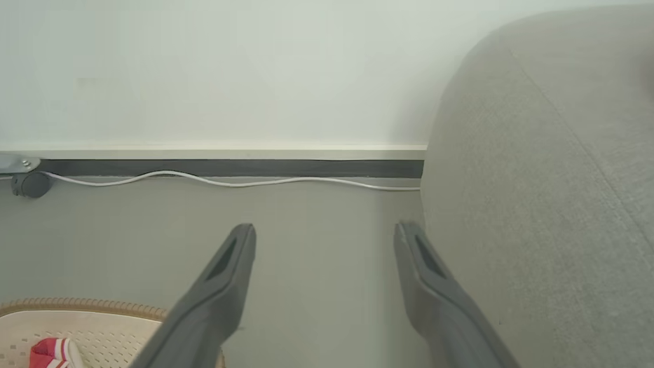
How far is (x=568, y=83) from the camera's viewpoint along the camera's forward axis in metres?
0.24

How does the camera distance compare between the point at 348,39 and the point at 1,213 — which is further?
the point at 1,213

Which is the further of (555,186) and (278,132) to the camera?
(278,132)

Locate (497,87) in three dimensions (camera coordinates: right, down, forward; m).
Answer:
(0.143, -0.081, 0.295)

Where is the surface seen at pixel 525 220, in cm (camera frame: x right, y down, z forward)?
(12.2, 2.3, 21.3)

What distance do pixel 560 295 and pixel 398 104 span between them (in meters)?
0.46

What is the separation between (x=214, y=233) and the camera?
0.60 m

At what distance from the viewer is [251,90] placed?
0.59m

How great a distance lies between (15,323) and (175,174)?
410 mm

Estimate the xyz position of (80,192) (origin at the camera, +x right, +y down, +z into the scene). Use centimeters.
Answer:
(-51.6, 1.7, 70.2)

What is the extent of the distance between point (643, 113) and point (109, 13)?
2.075ft

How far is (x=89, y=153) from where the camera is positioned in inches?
27.29

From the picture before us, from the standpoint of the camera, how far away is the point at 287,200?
65.8 cm

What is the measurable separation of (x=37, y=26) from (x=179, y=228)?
1.274 feet

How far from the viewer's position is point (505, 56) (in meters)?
0.31

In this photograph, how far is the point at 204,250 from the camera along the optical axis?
57.6 cm

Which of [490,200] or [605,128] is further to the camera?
[490,200]

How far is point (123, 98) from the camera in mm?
614

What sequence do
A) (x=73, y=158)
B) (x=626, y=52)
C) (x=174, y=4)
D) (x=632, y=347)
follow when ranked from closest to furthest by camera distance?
(x=632, y=347), (x=626, y=52), (x=174, y=4), (x=73, y=158)

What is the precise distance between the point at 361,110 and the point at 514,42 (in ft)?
1.02

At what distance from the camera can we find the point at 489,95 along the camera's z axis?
0.982 feet

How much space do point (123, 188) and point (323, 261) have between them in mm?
458

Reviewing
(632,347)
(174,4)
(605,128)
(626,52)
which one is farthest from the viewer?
(174,4)
